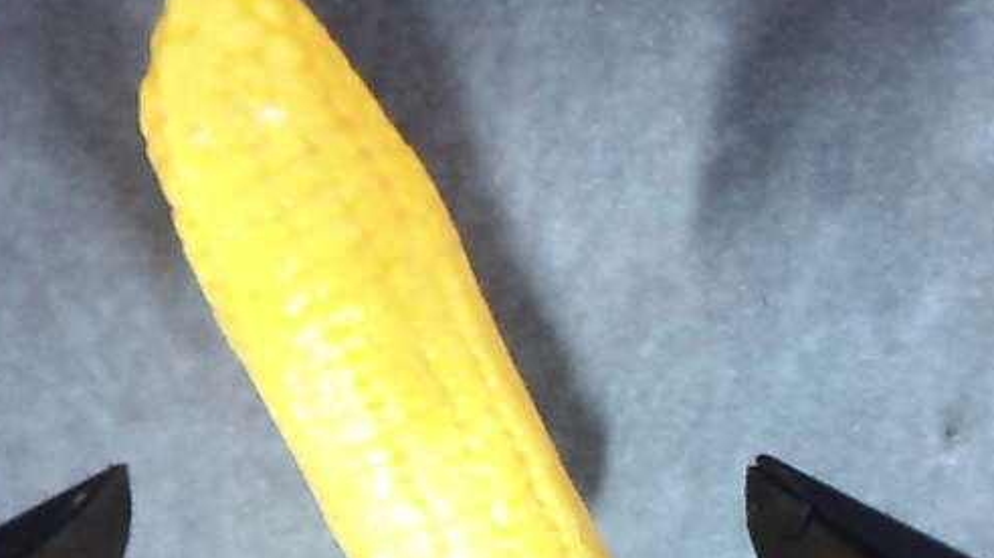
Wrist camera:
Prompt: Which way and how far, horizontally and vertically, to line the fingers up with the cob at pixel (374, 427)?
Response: left: 0.010 m, up: 0.008 m

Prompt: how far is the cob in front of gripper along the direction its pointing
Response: 0.005 m

